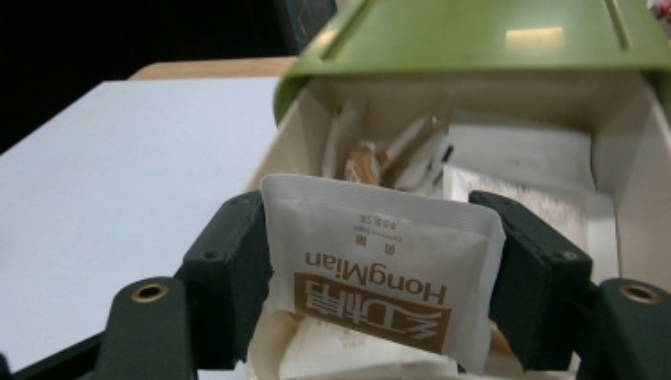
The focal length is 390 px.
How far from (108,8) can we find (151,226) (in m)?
1.19

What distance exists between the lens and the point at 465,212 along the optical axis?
83 mm

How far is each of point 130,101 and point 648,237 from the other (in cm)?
54.6

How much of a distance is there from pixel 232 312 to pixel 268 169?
0.278 ft

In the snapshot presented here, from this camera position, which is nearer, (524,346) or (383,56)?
(524,346)

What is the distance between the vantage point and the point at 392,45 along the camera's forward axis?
176 millimetres

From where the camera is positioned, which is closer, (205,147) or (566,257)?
(566,257)

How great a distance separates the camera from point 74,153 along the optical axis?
43.2 cm

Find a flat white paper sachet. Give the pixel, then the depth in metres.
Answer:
[379,271], 0.086 metres

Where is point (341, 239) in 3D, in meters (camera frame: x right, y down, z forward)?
(0.001, 0.011, 0.089)

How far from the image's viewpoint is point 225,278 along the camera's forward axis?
70mm

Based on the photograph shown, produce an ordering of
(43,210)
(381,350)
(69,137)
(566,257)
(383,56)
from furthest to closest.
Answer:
(69,137) → (43,210) → (383,56) → (381,350) → (566,257)

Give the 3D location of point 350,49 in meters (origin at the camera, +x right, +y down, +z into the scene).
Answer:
(0.007, -0.065, 0.181)

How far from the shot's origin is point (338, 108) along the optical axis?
0.629 feet

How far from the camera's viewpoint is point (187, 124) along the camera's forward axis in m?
0.43

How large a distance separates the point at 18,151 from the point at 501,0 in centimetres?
54.0

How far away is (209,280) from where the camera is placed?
0.07 metres

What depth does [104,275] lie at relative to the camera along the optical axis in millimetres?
283
